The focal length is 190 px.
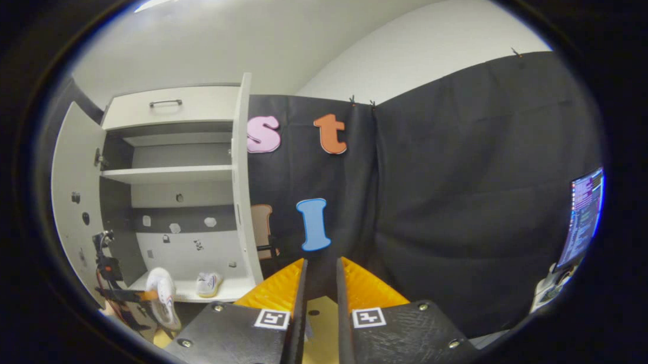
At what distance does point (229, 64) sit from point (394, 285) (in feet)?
10.114

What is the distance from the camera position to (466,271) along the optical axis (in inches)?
23.96

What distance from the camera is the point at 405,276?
0.862m

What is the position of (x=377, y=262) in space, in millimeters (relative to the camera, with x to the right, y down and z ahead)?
(334, 569, 1045)

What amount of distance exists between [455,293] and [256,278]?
958 mm

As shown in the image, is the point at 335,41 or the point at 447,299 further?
the point at 335,41

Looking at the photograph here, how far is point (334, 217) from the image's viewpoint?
100.9 centimetres

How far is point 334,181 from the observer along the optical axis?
105.0cm

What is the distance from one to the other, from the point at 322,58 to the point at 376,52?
2.959ft

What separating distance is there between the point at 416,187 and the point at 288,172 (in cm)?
69.2

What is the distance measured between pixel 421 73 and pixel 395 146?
0.790 metres

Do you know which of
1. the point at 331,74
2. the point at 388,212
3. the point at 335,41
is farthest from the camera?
the point at 331,74

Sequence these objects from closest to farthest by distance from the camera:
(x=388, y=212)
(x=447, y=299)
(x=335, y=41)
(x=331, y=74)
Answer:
(x=447, y=299) → (x=388, y=212) → (x=335, y=41) → (x=331, y=74)

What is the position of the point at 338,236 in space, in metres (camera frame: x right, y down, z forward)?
(0.081, 0.338, 0.998)

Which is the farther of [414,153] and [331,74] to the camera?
[331,74]

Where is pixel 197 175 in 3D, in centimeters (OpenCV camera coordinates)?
(-43.2, -2.5, 54.2)

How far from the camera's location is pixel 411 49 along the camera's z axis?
114.5cm

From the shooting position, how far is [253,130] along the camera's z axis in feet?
3.090

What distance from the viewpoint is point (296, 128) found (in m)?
1.036

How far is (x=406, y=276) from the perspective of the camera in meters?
0.857

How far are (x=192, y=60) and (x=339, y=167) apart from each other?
2.405 metres

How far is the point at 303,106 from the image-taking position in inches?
43.44
